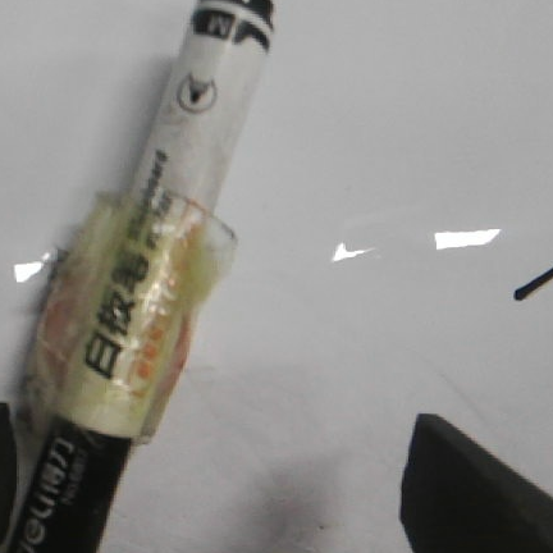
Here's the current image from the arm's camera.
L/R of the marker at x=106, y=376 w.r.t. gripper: Left.
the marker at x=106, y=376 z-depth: 10 centimetres.
